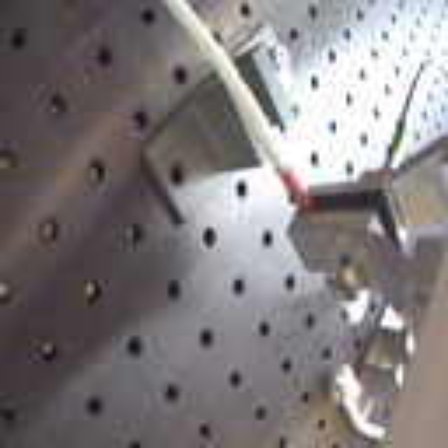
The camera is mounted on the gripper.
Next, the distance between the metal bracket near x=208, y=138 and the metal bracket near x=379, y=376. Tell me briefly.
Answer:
Around 16.8 centimeters.
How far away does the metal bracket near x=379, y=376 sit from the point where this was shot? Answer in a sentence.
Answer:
The depth is 22.8 centimeters.
